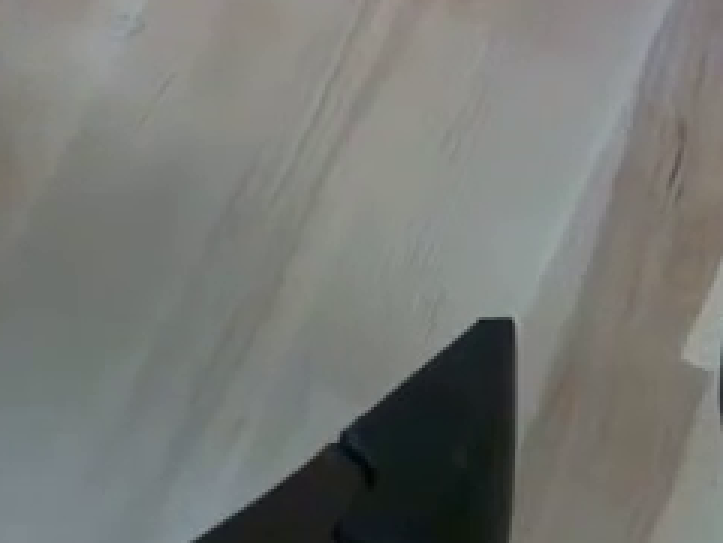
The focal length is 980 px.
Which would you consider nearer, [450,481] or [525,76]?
[450,481]

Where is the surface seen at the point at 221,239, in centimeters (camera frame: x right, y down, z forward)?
(-3.7, -0.9, 28.1)

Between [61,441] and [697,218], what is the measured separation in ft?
0.602

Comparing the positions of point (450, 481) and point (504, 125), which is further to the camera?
point (504, 125)

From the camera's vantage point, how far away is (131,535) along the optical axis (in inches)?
10.96

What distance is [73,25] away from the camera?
289mm

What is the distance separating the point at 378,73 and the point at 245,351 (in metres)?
0.085

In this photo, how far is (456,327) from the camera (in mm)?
273

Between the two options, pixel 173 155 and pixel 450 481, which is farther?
pixel 173 155

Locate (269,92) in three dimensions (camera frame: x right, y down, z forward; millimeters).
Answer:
(-25, -51, 282)

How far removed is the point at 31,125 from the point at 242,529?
0.795ft

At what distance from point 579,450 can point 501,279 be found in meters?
0.052

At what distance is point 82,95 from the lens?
28.7cm

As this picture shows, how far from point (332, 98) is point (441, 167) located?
3.6 cm

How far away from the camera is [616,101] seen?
0.272m

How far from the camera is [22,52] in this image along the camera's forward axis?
289 millimetres

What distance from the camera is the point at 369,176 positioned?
278 mm

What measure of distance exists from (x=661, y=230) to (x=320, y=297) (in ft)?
0.319

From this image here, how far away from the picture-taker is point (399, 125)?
278 mm

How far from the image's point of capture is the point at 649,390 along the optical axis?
10.51 inches

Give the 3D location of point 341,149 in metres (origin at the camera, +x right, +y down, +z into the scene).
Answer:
(-0.005, -0.035, 0.279)
